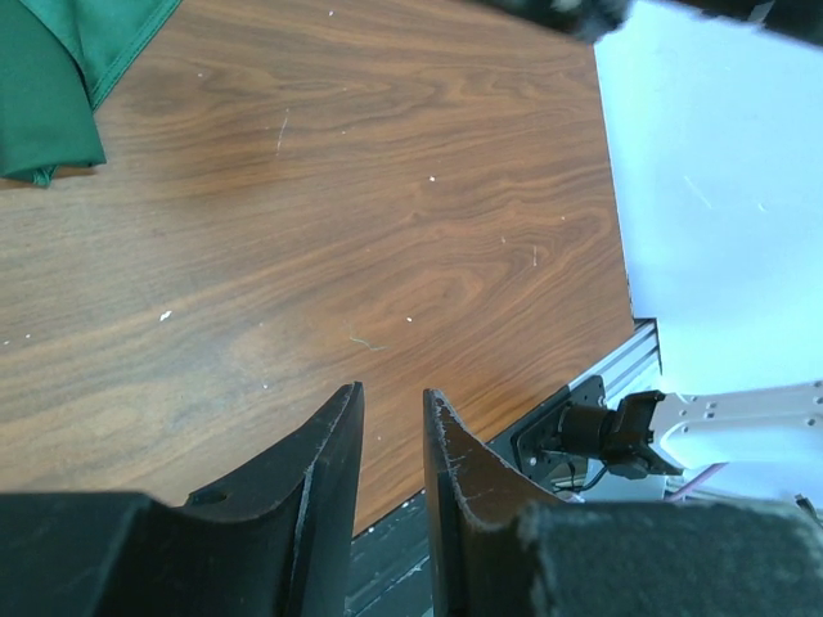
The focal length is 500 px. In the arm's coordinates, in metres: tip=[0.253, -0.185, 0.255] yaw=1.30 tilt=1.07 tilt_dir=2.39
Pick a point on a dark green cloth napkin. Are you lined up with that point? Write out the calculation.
Dark green cloth napkin: pixel (67, 50)
Where the gripper would land if lowered vertically: (168, 362)
Gap right in the image: about -0.066 m
Gap up in the image: about 0.173 m
Image right, in the arm's axes = (cos(yaw), sin(yaw)) = (cos(1.30), sin(1.30)) = (0.267, 0.964)
Image up, in the arm's axes = (-sin(yaw), cos(yaw)) = (-0.964, 0.267)
Move = gap right * image right + gap up * image up = -0.066 * (0.267, 0.964) + 0.173 * (-0.964, 0.267) = (-0.184, -0.017) m
Goal = tip + move = (0.253, -0.185) + (-0.184, -0.017) = (0.069, -0.202) m
Length of the move = sqrt((-0.184)^2 + (-0.017)^2) = 0.185 m
Lined up (within 0.02 m)? 0.185 >= 0.02, so no
